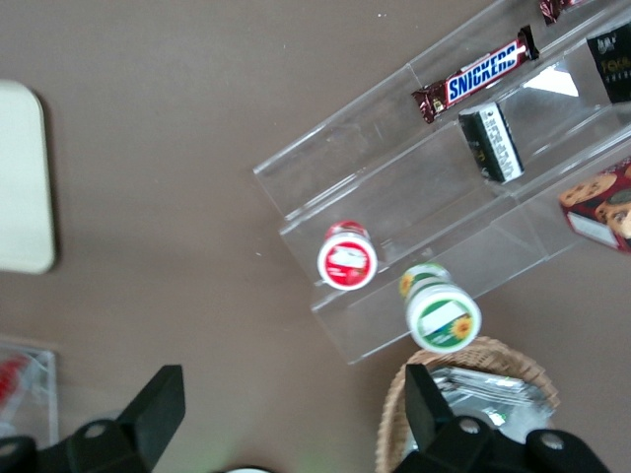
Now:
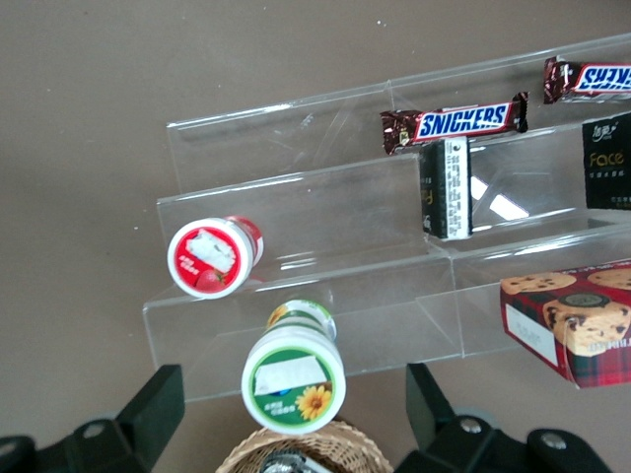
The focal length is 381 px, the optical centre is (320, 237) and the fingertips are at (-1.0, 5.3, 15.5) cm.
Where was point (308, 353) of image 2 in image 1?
[447, 301]
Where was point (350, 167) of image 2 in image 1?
[408, 151]
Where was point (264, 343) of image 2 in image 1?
[416, 304]
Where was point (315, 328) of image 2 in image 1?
[441, 282]
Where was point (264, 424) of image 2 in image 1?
[434, 350]
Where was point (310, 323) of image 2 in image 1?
[436, 280]
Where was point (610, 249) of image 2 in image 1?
out of view
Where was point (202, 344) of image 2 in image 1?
[360, 318]
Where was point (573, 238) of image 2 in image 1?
[608, 143]
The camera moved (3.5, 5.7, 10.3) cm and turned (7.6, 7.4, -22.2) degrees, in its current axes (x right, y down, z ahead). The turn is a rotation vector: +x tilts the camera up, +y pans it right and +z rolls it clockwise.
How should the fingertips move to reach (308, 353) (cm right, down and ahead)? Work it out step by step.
In image 1: (447, 301)
Lens distortion: small
Without the rotation = (447, 301) rotated by (-7.6, -7.4, 22.2) degrees = (356, 385)
Disparity in x = 356 - 308 = 48 px
Pixels from centre = 356 - 320 = 36 px
Depth = (focal length · move right - pixels from centre · move ahead) / disparity = (381 · 3.5 - 36 · 10.3) / 48 = (1333.5 - 370.8) / 48 = 962.7 / 48 = 20.1 cm
Right of the camera = (x - centre x) · depth / focal length = (308 - 320) · 20.1 / 381 = -0.6 cm
Down from the camera = (y - centre y) · depth / focal length = (353 - 237) · 20.1 / 381 = 6.1 cm
Offset = (right, down, depth) - fingertips = (-0.6, 6.1, 20.1) - (-1.0, 5.3, 15.5) = (0.4, 0.8, 4.6) cm
If I closed now, would that point be between the fingertips? no
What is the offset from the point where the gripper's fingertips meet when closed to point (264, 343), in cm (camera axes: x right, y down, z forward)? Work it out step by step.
In image 1: (416, 304)
Lens distortion: small
Without the rotation = (416, 304) rotated by (-7.6, -7.4, 22.2) degrees = (326, 378)
Disparity in x = 326 - 264 = 62 px
Pixels from centre = 326 - 320 = 6 px
Depth = (focal length · move right - pixels from centre · move ahead) / disparity = (381 · 3.5 - 6 · 10.3) / 62 = (1333.5 - 61.8) / 62 = 1271.7 / 62 = 20.5 cm
Right of the camera = (x - centre x) · depth / focal length = (264 - 320) · 20.5 / 381 = -3.0 cm
Down from the camera = (y - centre y) · depth / focal length = (343 - 237) · 20.5 / 381 = 5.7 cm
Offset = (right, down, depth) - fingertips = (-3.0, 5.7, 20.5) - (-1.0, 5.3, 15.5) = (-2.0, 0.4, 5.0) cm
If I closed now, would that point be between the fingertips? no
